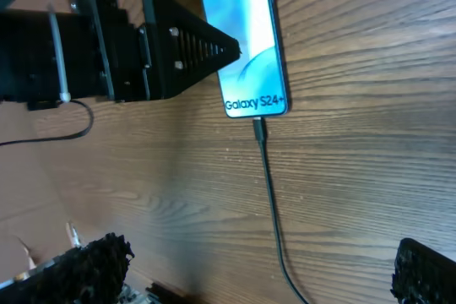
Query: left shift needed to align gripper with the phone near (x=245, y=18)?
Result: yes
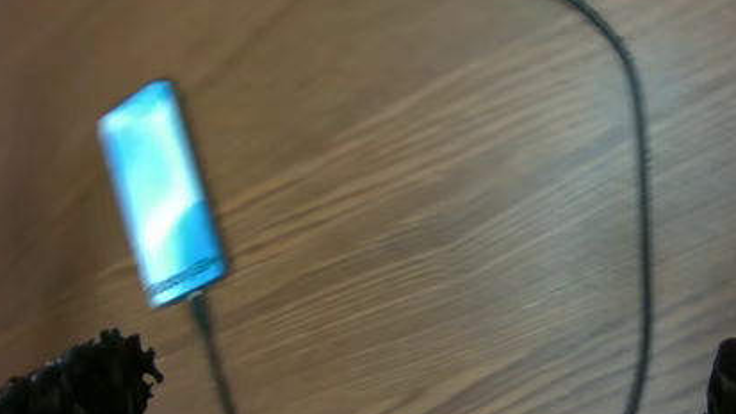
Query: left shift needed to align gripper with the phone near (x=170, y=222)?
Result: yes
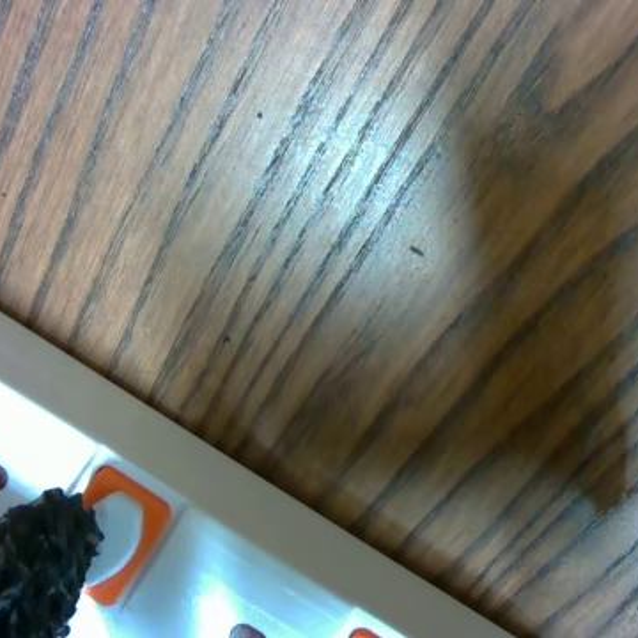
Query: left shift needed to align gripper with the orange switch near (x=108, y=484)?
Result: yes
